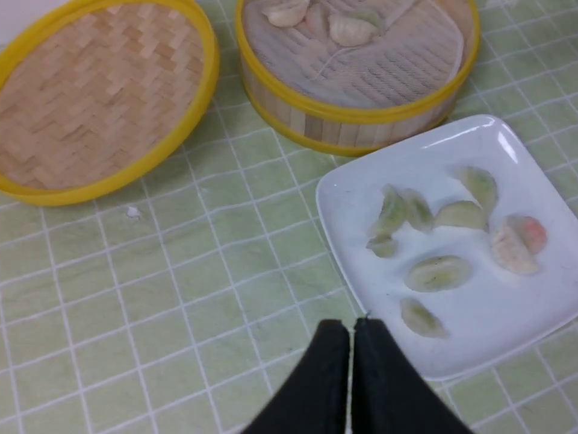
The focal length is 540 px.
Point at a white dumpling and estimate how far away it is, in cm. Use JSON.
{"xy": [513, 257], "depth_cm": 51.8}
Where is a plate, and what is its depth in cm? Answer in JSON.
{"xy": [505, 309], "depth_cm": 51.3}
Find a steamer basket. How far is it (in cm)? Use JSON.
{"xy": [342, 130], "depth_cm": 54.1}
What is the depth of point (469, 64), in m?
0.56
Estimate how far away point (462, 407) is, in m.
0.47
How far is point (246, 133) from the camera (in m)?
0.58
